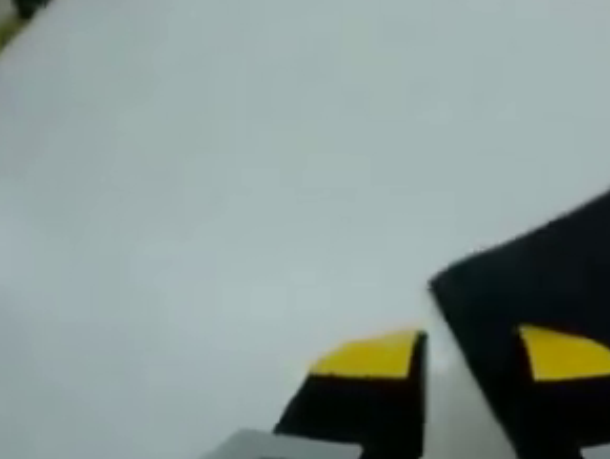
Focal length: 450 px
Input: Given the spot at x=409, y=175 and the spot at x=175, y=276, return the one farther from the camera.
Output: The spot at x=175, y=276 is deeper.
Input: how far away is the spot at x=131, y=205 from the spot at x=324, y=95
(in mm)
Output: The distance is about 153 millimetres.
Input: In this picture, how far from the camera is the spot at x=333, y=306, in mm?
Output: About 179 millimetres from the camera.
Input: How far from the spot at x=409, y=175 is the spot at x=333, y=306, in mm?
Output: They're about 69 millimetres apart.
Input: In the actual world, the spot at x=369, y=325 is how far from the spot at x=175, y=276, in mm?
Output: roughly 115 millimetres
Input: Which is closer: the spot at x=369, y=325, the spot at x=324, y=95?
Output: The spot at x=369, y=325 is closest.
Input: From where the camera sits, does the spot at x=131, y=205 lie nearer than the spot at x=568, y=356? (yes/no)
Output: no
